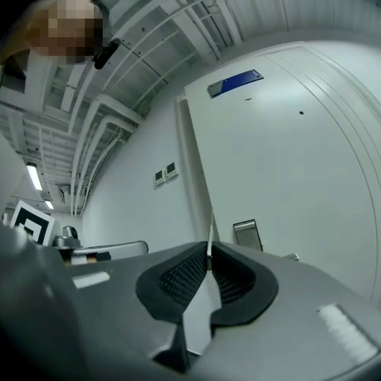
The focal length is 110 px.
Input: Depth to the lock plate at (246, 232), please.
a. 49.1 centimeters
b. 80.3 centimeters
c. 18.4 centimeters
d. 30.1 centimeters
Output: d
Input: distance camera the point at (240, 143)
a. 254.5 centimeters
b. 68.1 centimeters
c. 131.7 centimeters
d. 35.2 centimeters
Output: d
Input: Which of these two is further from the camera: the point at (147, 137), the point at (195, 233)?
a. the point at (195, 233)
b. the point at (147, 137)
Output: b
